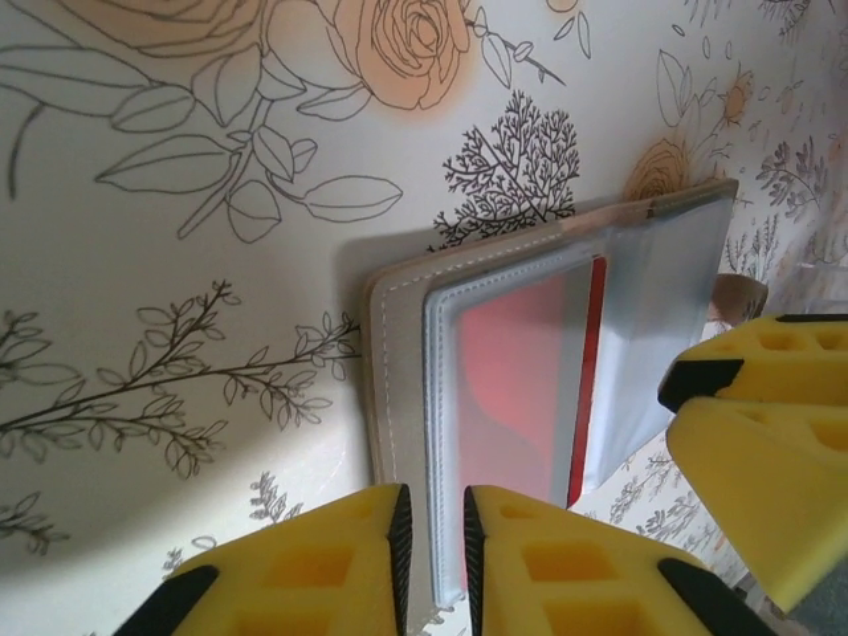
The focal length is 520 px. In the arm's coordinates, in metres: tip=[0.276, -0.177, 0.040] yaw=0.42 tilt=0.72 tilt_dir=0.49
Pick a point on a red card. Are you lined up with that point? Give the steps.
Red card: pixel (524, 357)
Spot straight below the gripper: (368, 450)
Gap right in the picture ≈ 0.043 m
Gap up in the picture ≈ 0.009 m
Picture right, in the arm's axes = (cos(yaw), sin(yaw)) = (cos(0.42), sin(0.42)) = (0.913, 0.408)
Picture up, in the arm's axes = (-sin(yaw), cos(yaw)) = (-0.408, 0.913)
Move = gap right · picture right + gap up · picture up = 0.043 · (0.913, 0.408) + 0.009 · (-0.408, 0.913) = (0.036, 0.026) m
Target = tip + move = (0.276, -0.177) + (0.036, 0.026) = (0.312, -0.151) m
Distance to move = √(0.036² + 0.026²) = 0.044 m
Lined up (within 0.02 m)? 0.044 ≥ 0.02, so no
